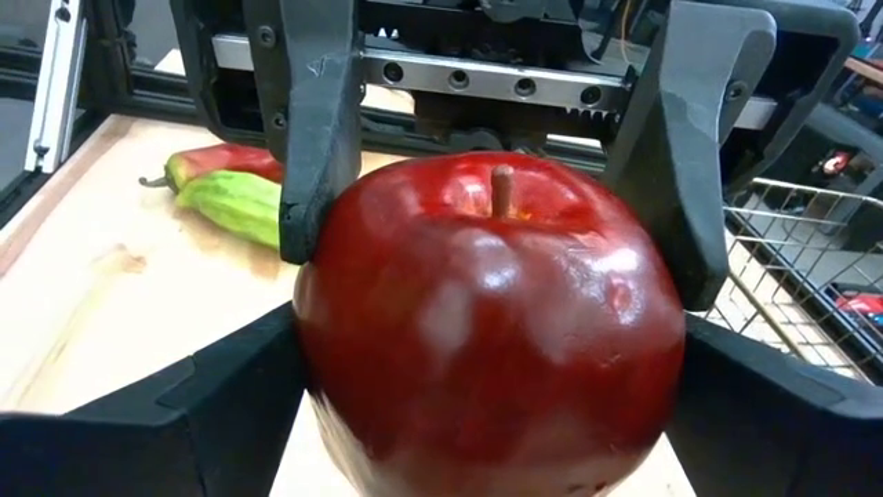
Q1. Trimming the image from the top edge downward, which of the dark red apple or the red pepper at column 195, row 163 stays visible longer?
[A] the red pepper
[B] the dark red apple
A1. B

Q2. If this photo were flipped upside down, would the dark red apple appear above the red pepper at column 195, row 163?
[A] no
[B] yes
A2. B

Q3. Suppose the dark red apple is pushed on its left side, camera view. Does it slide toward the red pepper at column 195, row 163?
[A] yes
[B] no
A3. B

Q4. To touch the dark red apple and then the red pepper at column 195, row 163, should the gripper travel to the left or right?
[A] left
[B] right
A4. A

